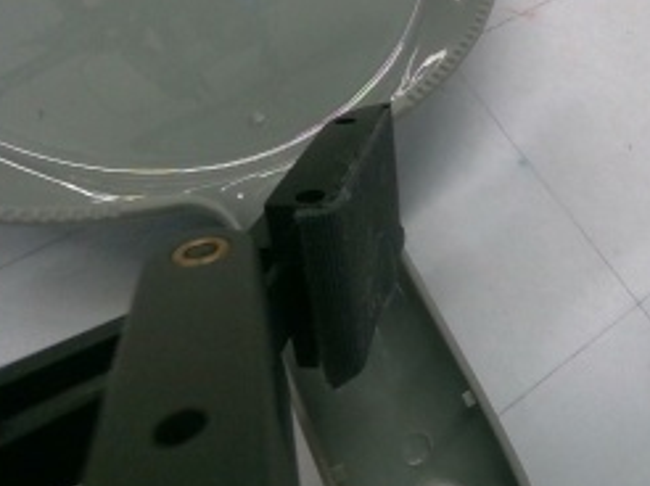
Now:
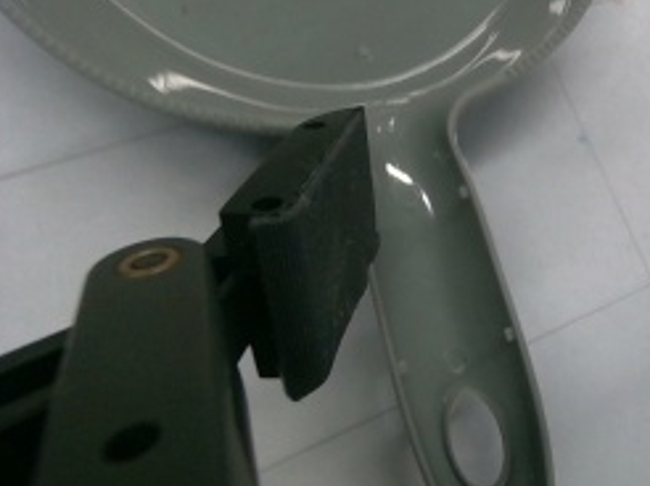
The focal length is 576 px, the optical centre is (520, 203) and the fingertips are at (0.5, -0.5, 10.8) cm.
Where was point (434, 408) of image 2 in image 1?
out of view
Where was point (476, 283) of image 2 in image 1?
[425, 347]
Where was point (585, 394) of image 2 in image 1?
[590, 453]
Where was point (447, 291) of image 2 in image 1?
[392, 365]
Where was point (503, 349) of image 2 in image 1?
[467, 421]
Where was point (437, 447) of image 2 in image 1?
out of view
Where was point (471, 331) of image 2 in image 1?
[426, 407]
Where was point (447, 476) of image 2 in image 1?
out of view
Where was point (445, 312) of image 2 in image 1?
[393, 391]
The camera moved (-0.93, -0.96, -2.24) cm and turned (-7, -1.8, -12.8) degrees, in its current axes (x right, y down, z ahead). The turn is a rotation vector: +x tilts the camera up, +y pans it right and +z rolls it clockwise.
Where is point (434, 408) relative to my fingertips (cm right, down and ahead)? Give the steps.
Same point in image 1: out of view, so can't triangulate
Depth ≈ 13.3 cm
Right of the camera = (x - centre x) · depth / focal length = (434 - 520) · 13.3 / 576 = -2.0 cm
Down from the camera = (y - centre y) · depth / focal length = (408 - 203) · 13.3 / 576 = 4.7 cm
Offset = (right, down, depth) - fingertips = (-2.0, 4.7, 13.3) - (0.5, -0.5, 10.8) = (-2.5, 5.2, 2.5) cm
Between the fingers? no
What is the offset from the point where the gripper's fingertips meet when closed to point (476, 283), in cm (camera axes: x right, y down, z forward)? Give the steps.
Same point in image 1: (425, 347)
Lens distortion: small
Without the rotation = (425, 347) rotated by (7, 1.8, 12.8) degrees = (424, 252)
Parallax in x = 424 - 476 = -52 px
Pixels from centre = 424 - 520 = -96 px
Depth = (focal length · move right - pixels from centre · move ahead) / parallax = (576 · (-0.93) - (-96) · (-2.24)) / (-52) = (-535.68 - 215.04) / (-52) = -750.72 / (-52) = 14.4 cm
Right of the camera = (x - centre x) · depth / focal length = (476 - 520) · 14.4 / 576 = -1.1 cm
Down from the camera = (y - centre y) · depth / focal length = (283 - 203) · 14.4 / 576 = 2.0 cm
Offset = (right, down, depth) - fingertips = (-1.1, 2.0, 14.4) - (0.5, -0.5, 10.8) = (-1.6, 2.5, 3.6) cm
Between the fingers? no
